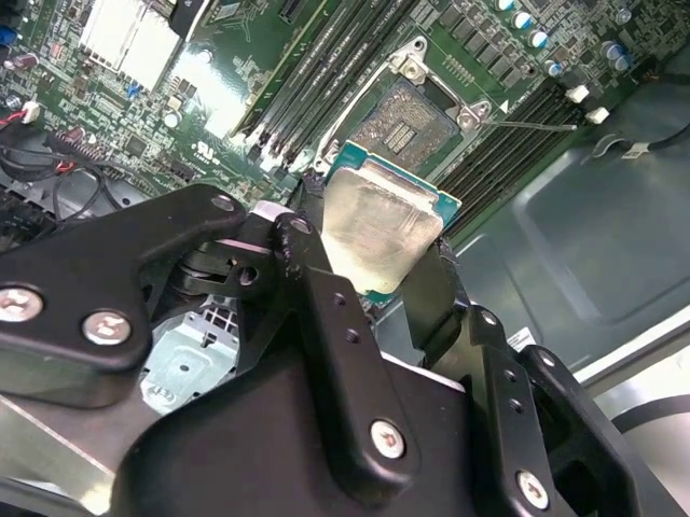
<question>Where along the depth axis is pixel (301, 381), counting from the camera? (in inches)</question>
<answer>Depth: 2.9 in.</answer>
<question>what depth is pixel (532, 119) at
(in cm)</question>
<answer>Approximately 26.4 cm.</answer>
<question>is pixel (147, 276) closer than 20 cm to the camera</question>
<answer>yes</answer>
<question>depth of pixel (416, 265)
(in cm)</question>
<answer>Maybe 15.4 cm.</answer>
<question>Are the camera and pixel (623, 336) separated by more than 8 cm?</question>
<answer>yes</answer>
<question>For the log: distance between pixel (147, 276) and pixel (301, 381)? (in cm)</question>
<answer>Somewhere around 3.5 cm.</answer>
